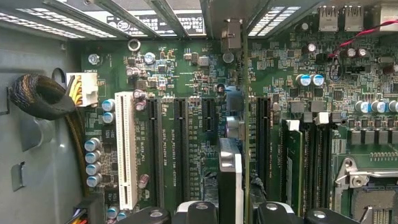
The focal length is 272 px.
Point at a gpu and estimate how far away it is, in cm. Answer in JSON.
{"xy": [230, 174], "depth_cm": 13.2}
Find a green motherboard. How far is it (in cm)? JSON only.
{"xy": [183, 69], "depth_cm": 20.3}
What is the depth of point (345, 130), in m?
0.208
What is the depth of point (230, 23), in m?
0.132
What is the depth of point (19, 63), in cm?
14.8
